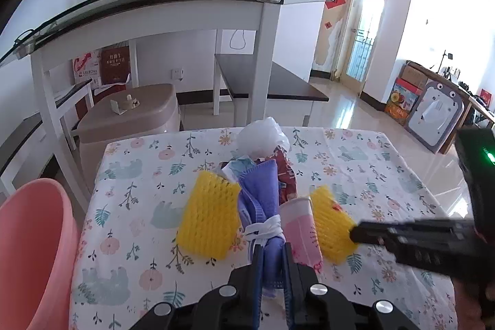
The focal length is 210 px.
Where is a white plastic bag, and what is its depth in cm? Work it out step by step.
Position in the image: (260, 137)
Edge pixels: (237, 145), (282, 132)
Size in the image = sqrt((282 - 237)^2 + (145 - 132)^2) = 47 px
Actual size ≈ 5.8 cm
Depth = focal length * actual size / size in the image = 210 * 5.8 / 47 = 25.9 cm
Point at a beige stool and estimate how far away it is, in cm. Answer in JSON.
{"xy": [101, 127], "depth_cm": 34.9}
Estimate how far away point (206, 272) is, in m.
0.170
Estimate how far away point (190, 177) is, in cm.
24.5
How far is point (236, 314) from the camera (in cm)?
7.1
